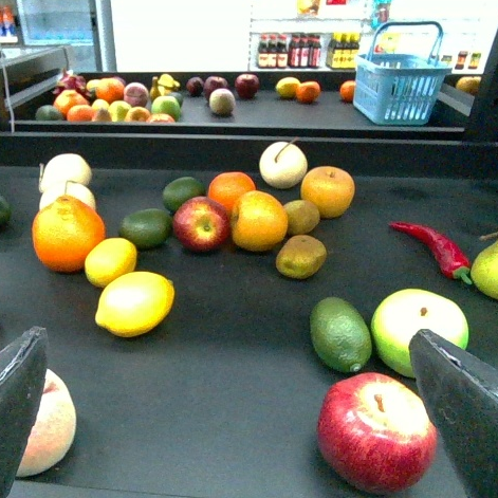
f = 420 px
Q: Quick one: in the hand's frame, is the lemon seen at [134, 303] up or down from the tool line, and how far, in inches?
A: 8.5 inches down
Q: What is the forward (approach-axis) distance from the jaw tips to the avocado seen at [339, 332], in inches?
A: 9.7 inches
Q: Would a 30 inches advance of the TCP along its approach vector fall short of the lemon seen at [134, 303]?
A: No
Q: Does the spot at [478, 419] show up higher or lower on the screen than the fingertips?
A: Lower
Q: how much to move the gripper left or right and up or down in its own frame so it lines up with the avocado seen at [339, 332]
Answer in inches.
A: 5.5 inches to the right; 8.4 inches down
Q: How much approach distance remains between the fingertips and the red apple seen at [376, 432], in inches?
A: 4.3 inches
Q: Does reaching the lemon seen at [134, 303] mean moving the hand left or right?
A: Left
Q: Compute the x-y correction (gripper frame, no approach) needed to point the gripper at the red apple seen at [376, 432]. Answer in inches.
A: 4.7 inches to the right; 7.2 inches down
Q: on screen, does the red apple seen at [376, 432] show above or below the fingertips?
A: Below
